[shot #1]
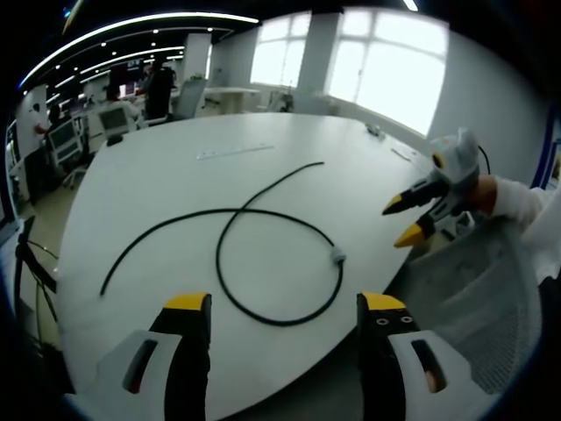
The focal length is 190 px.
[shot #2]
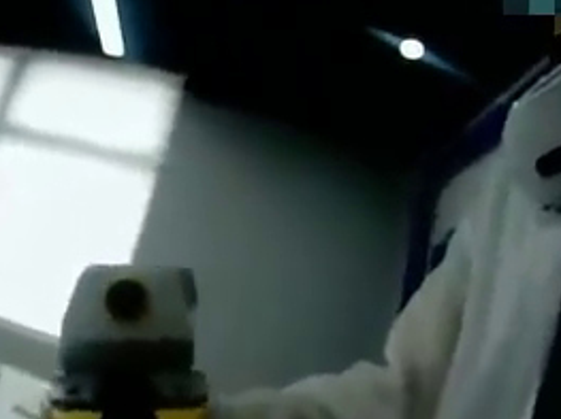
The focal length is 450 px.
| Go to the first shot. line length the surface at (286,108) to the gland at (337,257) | 3.0 m |
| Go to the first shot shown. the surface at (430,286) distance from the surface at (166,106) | 2.9 m |
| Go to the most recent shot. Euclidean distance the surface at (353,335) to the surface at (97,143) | 1.9 m |
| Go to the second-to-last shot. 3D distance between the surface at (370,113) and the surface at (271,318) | 2.7 m |
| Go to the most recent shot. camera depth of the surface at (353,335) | 2.6 m |
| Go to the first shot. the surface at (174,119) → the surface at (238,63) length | 4.2 m |
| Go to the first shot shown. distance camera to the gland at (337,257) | 0.3 m |
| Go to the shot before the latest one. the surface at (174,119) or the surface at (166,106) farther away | The surface at (166,106) |
